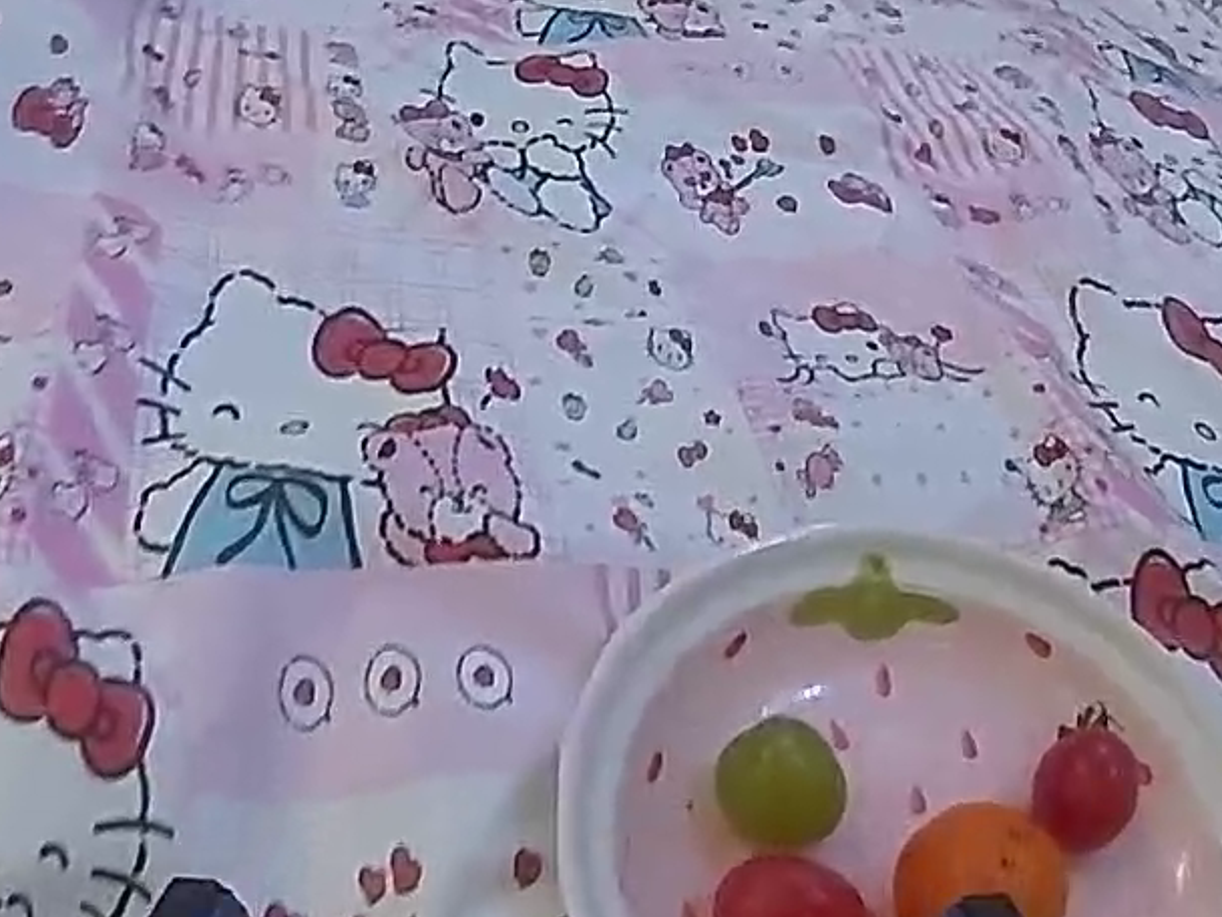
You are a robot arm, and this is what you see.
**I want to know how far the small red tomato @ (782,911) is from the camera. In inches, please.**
The small red tomato @ (782,911) is at a depth of 10.8 inches.

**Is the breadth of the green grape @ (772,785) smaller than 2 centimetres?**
No

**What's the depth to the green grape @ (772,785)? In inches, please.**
Relative to the camera, the green grape @ (772,785) sits at a depth of 11.5 inches.

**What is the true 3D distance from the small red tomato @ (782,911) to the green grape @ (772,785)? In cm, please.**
The green grape @ (772,785) lies at a distance from the small red tomato @ (782,911) of about 3.3 centimetres.

